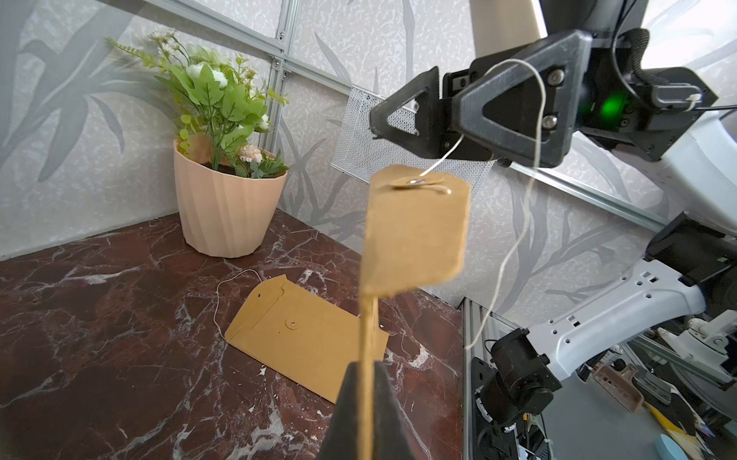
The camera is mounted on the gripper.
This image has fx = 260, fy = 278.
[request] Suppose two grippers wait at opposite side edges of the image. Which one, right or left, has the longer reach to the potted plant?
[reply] right
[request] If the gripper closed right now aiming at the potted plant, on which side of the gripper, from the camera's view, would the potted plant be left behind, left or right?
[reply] left
